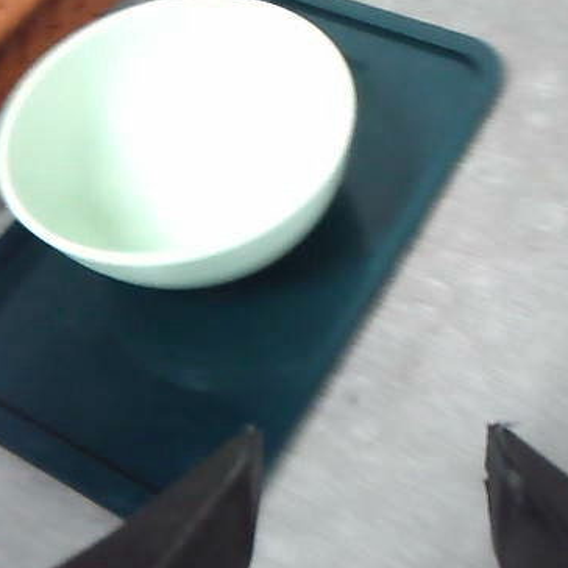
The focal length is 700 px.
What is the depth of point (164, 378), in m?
0.277
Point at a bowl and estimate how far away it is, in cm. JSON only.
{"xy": [172, 145], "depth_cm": 31.2}
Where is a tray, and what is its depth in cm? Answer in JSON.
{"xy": [113, 383], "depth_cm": 27.8}
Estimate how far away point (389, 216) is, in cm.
30.9
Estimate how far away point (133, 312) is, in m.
0.293
